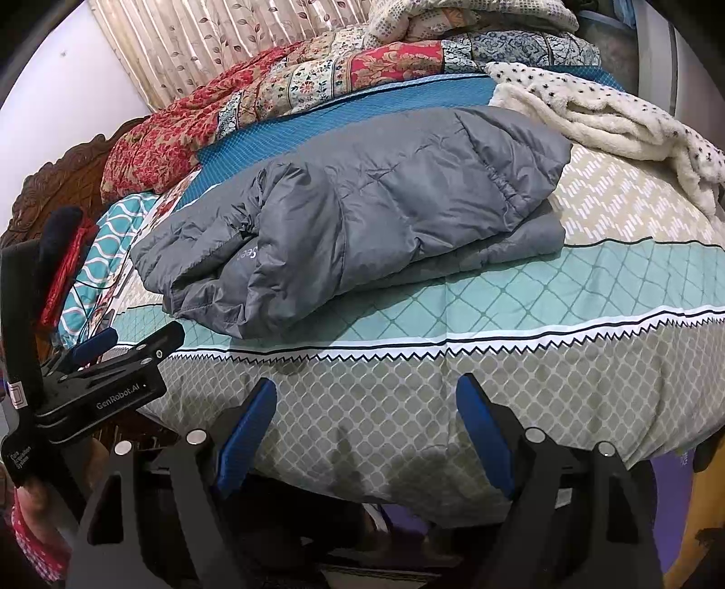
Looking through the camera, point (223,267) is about 230 mm away.
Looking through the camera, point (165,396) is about 277 mm away.
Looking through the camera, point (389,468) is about 178 mm away.
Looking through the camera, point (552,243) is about 189 mm away.
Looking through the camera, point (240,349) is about 274 mm away.
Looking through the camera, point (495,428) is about 80 mm away.
